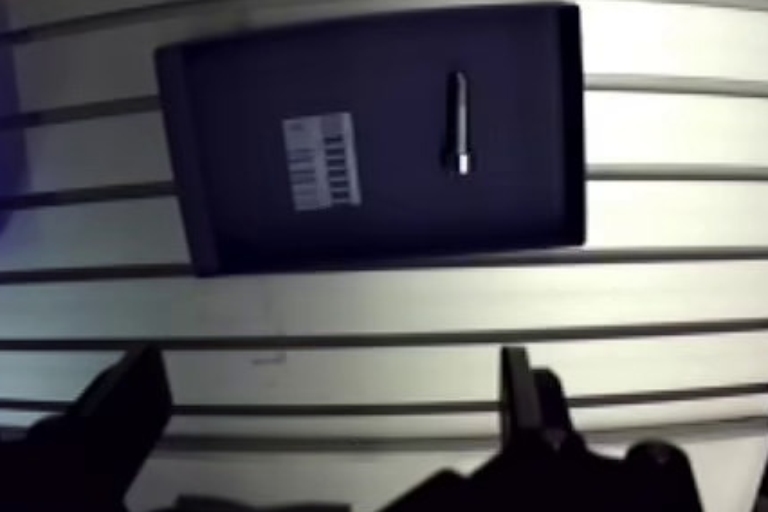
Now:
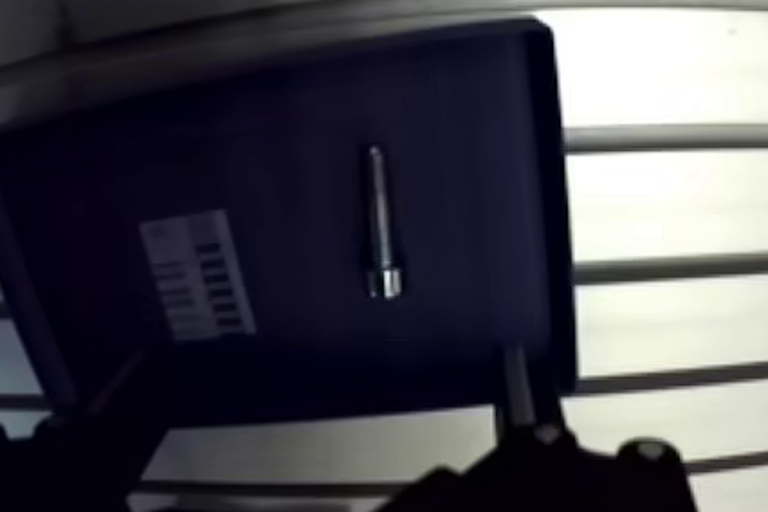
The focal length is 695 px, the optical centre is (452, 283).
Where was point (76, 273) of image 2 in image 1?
[224, 156]
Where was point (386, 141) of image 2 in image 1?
[467, 71]
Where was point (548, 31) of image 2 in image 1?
[577, 8]
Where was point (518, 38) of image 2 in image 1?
[555, 12]
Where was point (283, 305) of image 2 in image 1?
[384, 183]
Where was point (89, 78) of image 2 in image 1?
[256, 15]
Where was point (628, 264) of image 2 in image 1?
[617, 169]
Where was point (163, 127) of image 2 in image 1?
[313, 52]
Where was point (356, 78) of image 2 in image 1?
[451, 31]
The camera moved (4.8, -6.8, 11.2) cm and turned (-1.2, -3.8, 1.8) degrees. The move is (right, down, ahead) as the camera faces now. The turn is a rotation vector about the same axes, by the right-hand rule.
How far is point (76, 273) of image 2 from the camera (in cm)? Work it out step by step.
Match in image 1: (224, 156)
Lens distortion: too large to triangulate
Depth by eye: about 24.4 cm
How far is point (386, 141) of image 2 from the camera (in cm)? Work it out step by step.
Match in image 1: (467, 71)
Lens distortion: too large to triangulate
Depth by eye: about 22.3 cm
